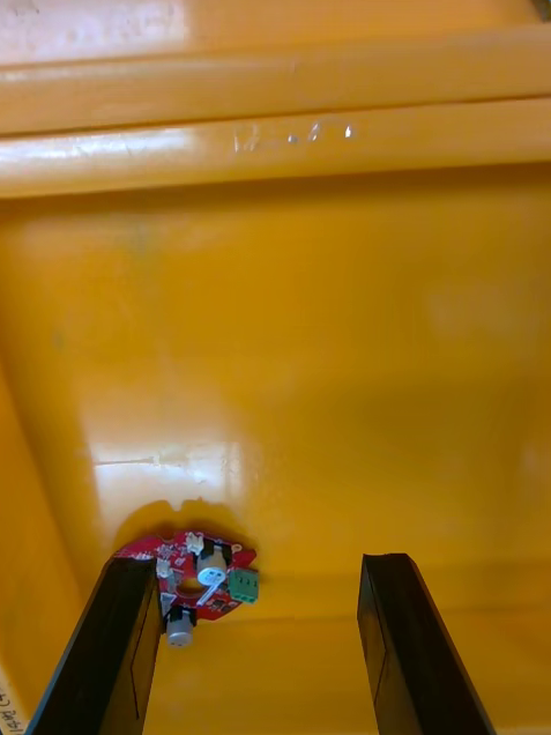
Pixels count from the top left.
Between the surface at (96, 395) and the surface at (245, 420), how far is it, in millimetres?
Estimated: 74 mm.
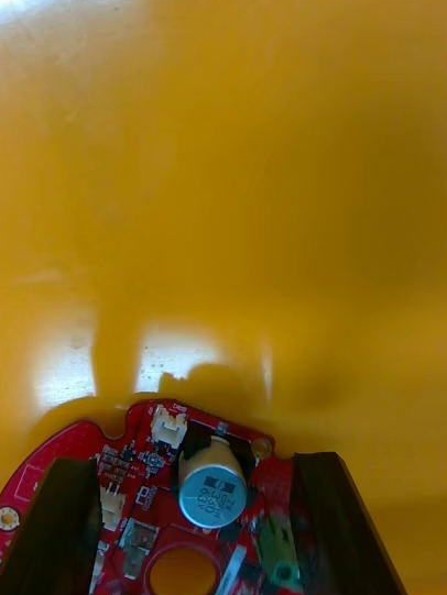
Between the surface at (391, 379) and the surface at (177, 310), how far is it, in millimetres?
Estimated: 58 mm.
